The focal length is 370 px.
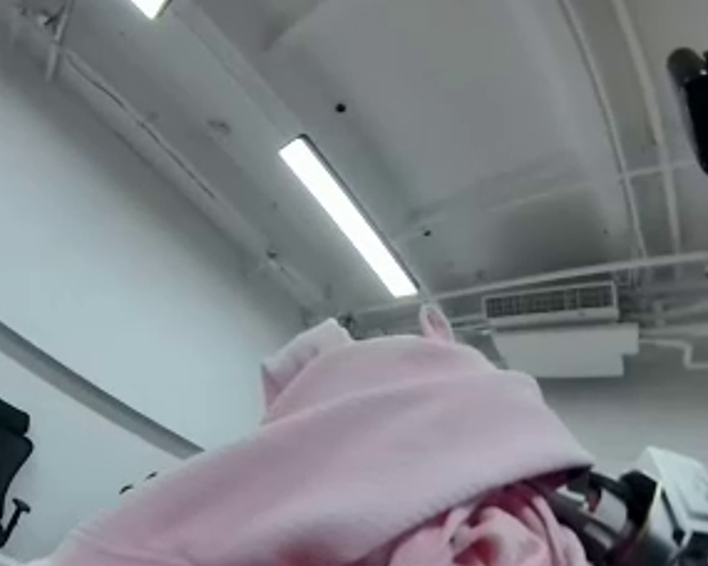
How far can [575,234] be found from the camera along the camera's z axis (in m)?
2.380

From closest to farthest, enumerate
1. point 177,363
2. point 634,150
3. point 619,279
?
1. point 634,150
2. point 619,279
3. point 177,363

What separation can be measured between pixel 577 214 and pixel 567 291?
0.539 metres

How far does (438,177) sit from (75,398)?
2.898 metres

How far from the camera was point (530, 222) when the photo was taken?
2.472 metres

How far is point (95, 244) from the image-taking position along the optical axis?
8.218 ft

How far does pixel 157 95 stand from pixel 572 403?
3831mm

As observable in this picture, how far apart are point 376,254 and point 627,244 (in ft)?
5.338

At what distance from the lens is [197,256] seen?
120.24 inches

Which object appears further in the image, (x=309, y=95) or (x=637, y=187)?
(x=309, y=95)

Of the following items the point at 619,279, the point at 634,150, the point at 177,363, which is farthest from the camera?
the point at 177,363

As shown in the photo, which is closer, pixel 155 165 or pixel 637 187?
pixel 637 187

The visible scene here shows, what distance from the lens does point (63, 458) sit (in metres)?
2.006

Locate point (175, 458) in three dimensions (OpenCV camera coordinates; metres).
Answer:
(-1.424, 1.294, 2.539)

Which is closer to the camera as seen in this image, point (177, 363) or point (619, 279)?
point (619, 279)

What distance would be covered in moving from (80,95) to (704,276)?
179.98 inches

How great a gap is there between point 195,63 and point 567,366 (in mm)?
3267

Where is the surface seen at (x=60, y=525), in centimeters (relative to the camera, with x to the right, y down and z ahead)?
(-206.2, 150.2, 182.8)

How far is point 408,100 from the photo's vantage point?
2.251 metres

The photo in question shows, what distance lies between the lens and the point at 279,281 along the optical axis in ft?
11.591

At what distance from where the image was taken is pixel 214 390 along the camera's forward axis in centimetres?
287.8

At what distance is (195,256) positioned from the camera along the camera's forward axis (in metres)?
3.037

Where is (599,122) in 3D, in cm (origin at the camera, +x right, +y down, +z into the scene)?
(129.6, -94.0, 184.3)
